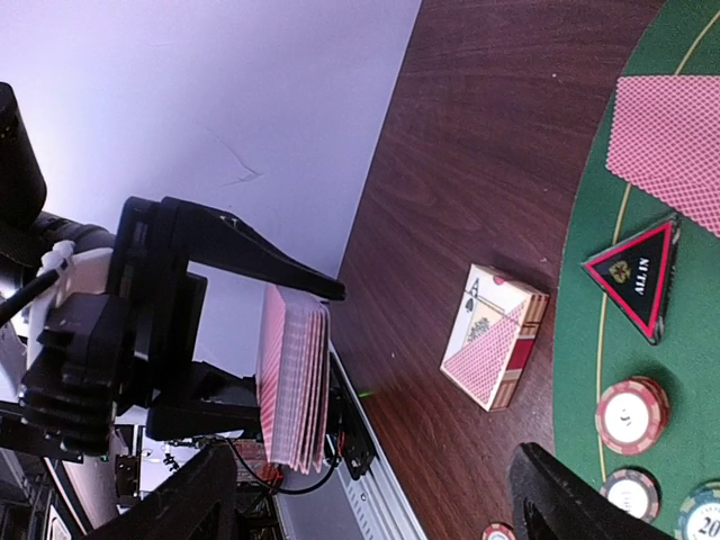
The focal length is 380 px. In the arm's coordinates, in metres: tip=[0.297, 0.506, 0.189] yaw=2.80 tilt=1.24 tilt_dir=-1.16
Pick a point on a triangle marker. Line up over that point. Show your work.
Triangle marker: pixel (633, 270)
Where the gripper would land: (630, 414)
Gap right in the picture ≈ 0.013 m
Gap up in the picture ≈ 0.075 m
Picture right, in the arm's axes = (cos(yaw), sin(yaw)) = (cos(2.80), sin(2.80)) = (-0.942, 0.335)
Picture up, in the arm's axes = (-sin(yaw), cos(yaw)) = (-0.335, -0.942)
Move = gap right * picture right + gap up * picture up = 0.013 * (-0.942, 0.335) + 0.075 * (-0.335, -0.942) = (-0.037, -0.066) m
Target = tip + move = (0.297, 0.506) + (-0.037, -0.066) = (0.260, 0.440) m
Length of the move = sqrt((-0.037)^2 + (-0.066)^2) = 0.076 m
Already lined up (within 0.02 m)? 0.076 >= 0.02, so no
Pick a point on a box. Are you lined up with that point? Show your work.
Box: pixel (501, 312)
Where the gripper would land: (630, 414)
Gap right in the picture ≈ -0.087 m
Gap up in the picture ≈ 0.076 m
Picture right, in the arm's axes = (cos(yaw), sin(yaw)) = (cos(2.80), sin(2.80)) = (-0.942, 0.335)
Picture up, in the arm's axes = (-sin(yaw), cos(yaw)) = (-0.335, -0.942)
Move = gap right * picture right + gap up * picture up = -0.087 * (-0.942, 0.335) + 0.076 * (-0.335, -0.942) = (0.056, -0.101) m
Target = tip + move = (0.297, 0.506) + (0.056, -0.101) = (0.353, 0.405) m
Length of the move = sqrt(0.056^2 + (-0.101)^2) = 0.115 m
Lined up (within 0.02 m)? 0.115 >= 0.02, so no
